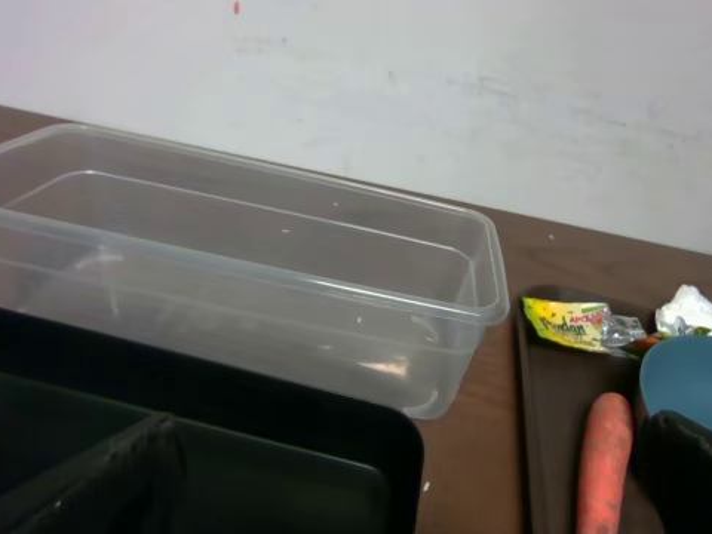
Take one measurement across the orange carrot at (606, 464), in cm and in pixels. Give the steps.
Real size ≈ 2.6 cm
Edges: (581, 460), (625, 468)
Size in the image = √((625 - 581)² + (468 - 460)²) = 45 px
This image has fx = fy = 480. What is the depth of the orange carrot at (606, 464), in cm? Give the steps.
Depth = focal length × real size / size in the image = 480 × 2.6 / 45 = 27.7 cm
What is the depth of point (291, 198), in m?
0.36
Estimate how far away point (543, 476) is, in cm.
29.0
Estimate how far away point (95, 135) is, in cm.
34.2
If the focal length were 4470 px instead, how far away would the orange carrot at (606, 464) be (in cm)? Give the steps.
Depth = focal length × real size / size in the image = 4470 × 2.6 / 45 = 258.3 cm
